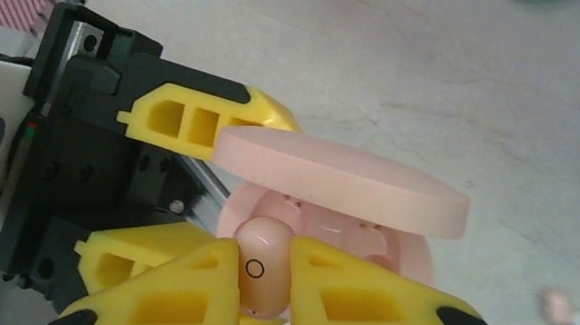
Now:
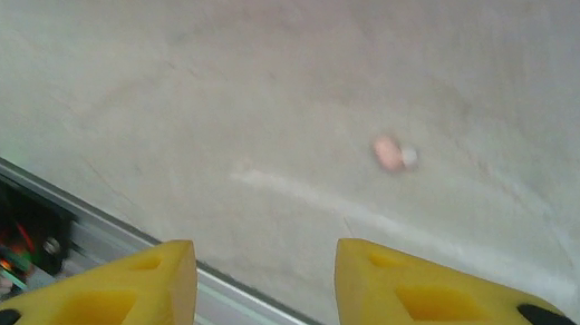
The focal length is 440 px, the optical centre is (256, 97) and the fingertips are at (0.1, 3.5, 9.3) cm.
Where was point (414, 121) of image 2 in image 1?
out of view
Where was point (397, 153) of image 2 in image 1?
[569, 312]
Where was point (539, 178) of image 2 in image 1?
out of view
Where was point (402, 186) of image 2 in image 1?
out of view
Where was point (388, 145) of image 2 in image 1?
[560, 300]
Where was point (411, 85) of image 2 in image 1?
out of view
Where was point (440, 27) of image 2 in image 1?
out of view
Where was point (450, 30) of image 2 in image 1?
out of view
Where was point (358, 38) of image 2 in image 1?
[574, 197]
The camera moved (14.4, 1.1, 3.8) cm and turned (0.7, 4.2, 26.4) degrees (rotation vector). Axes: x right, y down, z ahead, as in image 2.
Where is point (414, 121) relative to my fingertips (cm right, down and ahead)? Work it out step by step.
Match in image 1: out of view, so can't triangulate
Estimated depth ≈ 27.0 cm
Right of the camera = (x - centre x) * depth / focal length = (414 - 256) * 27.0 / 440 = 9.7 cm
Down from the camera = (y - centre y) * depth / focal length = (121 - 97) * 27.0 / 440 = 1.5 cm
From the fingertips = (right, down, depth) - fingertips = (9.7, 1.5, 27.0) - (0.1, 3.5, 9.3) = (9.6, -2.0, 17.7) cm
Between the fingers? no
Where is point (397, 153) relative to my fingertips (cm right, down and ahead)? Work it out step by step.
Match in image 1: (569, 312)
Lens distortion: small
With the camera's turn undone = (569, 312) rotated by (-0.7, -4.2, -26.4) degrees = (584, 160)
Shift in x = 584 - 397 = 187 px
Pixels from centre = 584 - 256 = 328 px
Depth = (focal length * move right - pixels from centre * move ahead) / shift = (440 * 14.4 - 328 * 3.8) / 187 = (6336 - 1246.4) / 187 = 5089.6 / 187 = 27.2 cm
Right of the camera = (x - centre x) * depth / focal length = (397 - 256) * 27.2 / 440 = 8.7 cm
Down from the camera = (y - centre y) * depth / focal length = (153 - 97) * 27.2 / 440 = 3.5 cm
From the fingertips = (right, down, depth) - fingertips = (8.7, 3.5, 27.2) - (0.1, 3.5, 9.3) = (8.6, 0.0, 17.9) cm
Between the fingers? no
